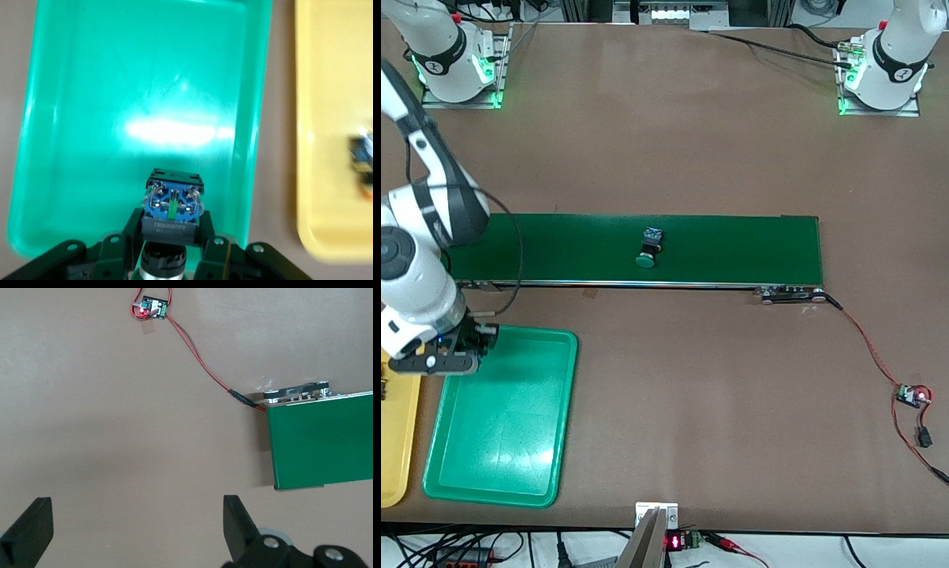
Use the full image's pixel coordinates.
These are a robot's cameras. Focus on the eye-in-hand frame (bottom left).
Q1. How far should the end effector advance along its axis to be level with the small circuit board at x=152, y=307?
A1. Around 40.1 cm forward.

